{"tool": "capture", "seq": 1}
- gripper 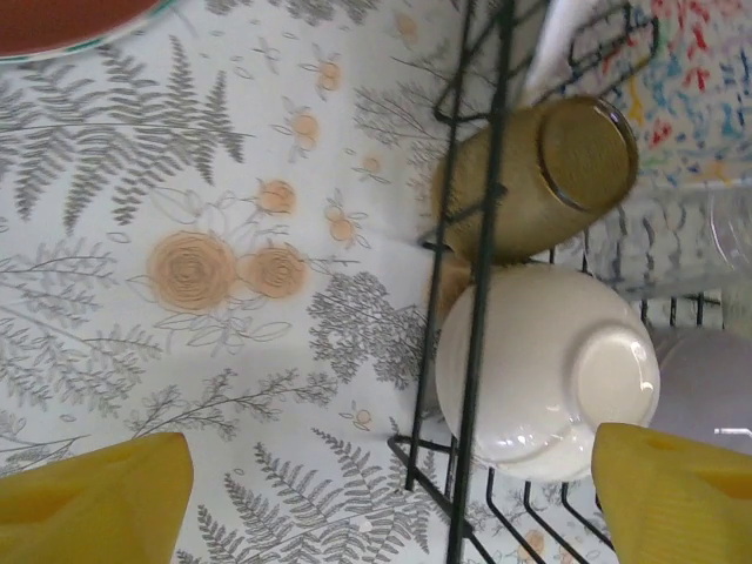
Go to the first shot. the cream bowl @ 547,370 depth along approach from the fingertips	8.9 cm
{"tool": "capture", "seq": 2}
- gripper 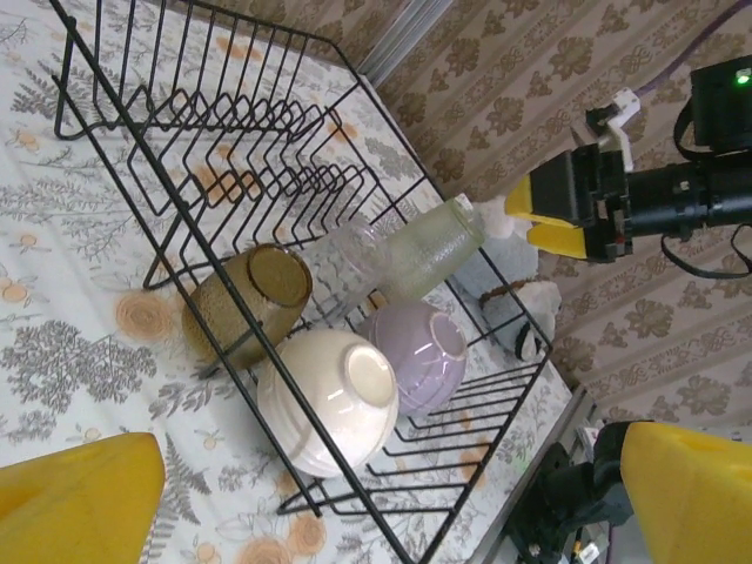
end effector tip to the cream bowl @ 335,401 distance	21.5 cm
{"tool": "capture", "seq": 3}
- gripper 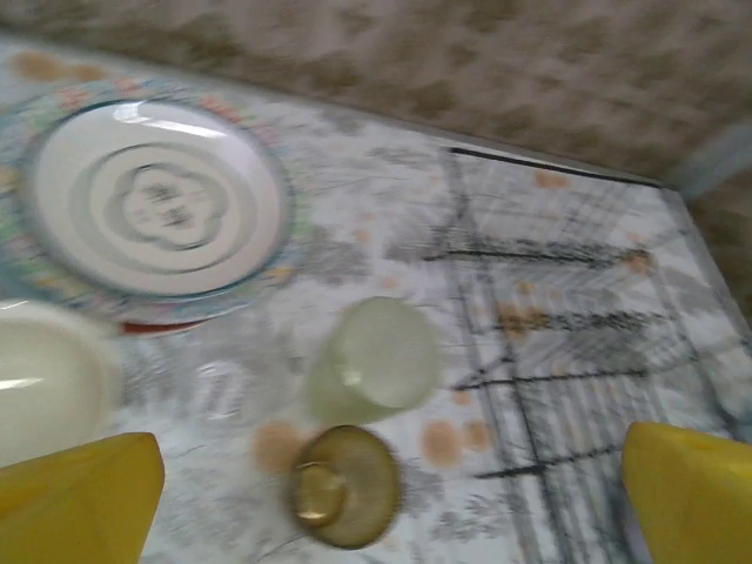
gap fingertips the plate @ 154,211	35.6 cm
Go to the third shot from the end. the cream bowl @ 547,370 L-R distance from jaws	right: 6.9 cm
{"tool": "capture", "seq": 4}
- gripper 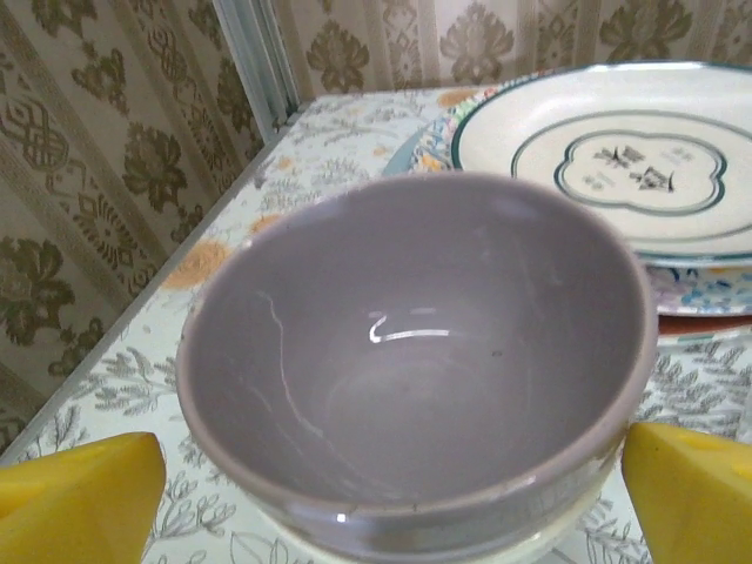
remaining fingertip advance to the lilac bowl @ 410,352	6.0 cm
